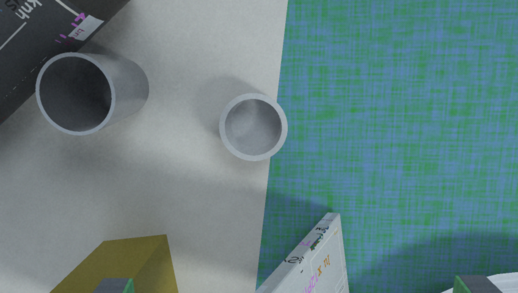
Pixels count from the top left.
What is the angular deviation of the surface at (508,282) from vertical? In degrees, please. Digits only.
60

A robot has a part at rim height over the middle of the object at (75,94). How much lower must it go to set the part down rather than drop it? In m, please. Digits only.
0.042

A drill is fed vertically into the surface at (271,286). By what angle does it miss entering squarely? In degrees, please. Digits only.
90

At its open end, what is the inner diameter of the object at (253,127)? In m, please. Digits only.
0.027

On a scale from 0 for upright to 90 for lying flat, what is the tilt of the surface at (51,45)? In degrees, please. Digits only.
27

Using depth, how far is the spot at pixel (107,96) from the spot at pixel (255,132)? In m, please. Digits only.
0.077

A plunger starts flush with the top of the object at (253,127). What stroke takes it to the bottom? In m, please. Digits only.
0.012

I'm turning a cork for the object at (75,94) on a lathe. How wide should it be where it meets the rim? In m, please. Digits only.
0.030

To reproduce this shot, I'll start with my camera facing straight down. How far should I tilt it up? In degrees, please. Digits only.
13

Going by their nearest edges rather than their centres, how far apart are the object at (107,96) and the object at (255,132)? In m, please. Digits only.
0.040

